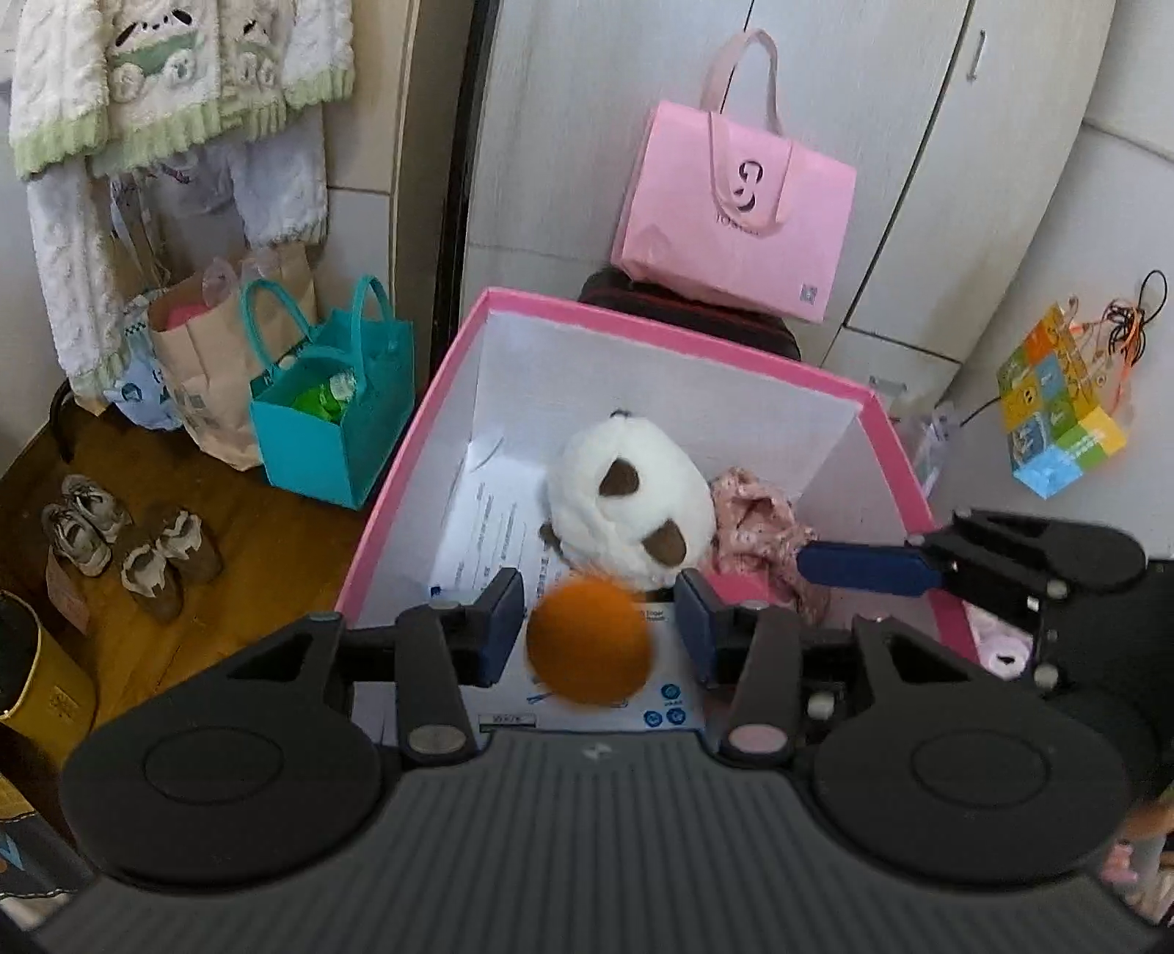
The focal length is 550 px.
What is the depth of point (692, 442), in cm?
28.6
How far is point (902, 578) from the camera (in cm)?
16.7
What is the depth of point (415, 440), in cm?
17.2
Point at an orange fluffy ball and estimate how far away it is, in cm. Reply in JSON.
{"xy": [588, 641], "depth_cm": 13.0}
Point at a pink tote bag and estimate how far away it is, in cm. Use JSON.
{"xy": [735, 216], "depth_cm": 69.7}
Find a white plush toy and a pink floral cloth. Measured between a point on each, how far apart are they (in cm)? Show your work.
White plush toy: pixel (629, 498), depth ≈ 23.0 cm
Pink floral cloth: pixel (760, 534), depth ≈ 24.3 cm
Difference across the image ≈ 6.4 cm
Depth difference = 24.3 − 23.0 = 1.3 cm
Straight-line distance = √(difference across the image² + depth difference²) = √(6.4² + 1.3²) = 6.5 cm
